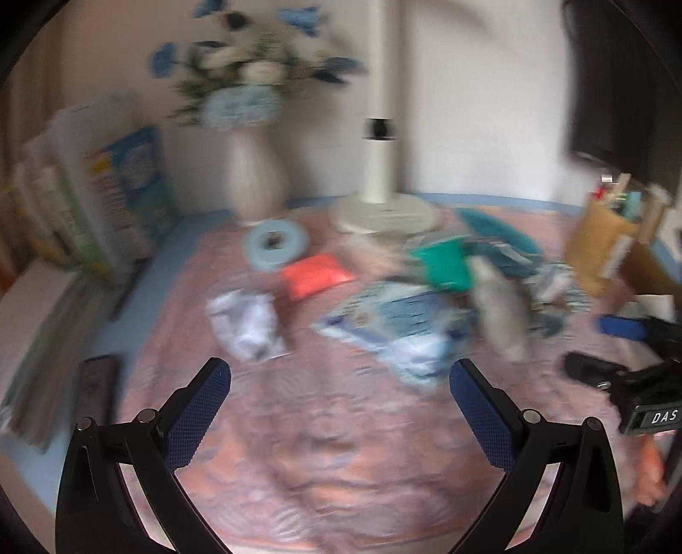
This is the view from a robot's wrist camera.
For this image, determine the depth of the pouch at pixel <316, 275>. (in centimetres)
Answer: 25.3
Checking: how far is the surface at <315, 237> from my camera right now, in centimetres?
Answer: 33.4
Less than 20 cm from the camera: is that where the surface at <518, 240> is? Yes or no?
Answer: no
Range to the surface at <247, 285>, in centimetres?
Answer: 27.6
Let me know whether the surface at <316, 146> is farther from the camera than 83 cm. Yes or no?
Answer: no
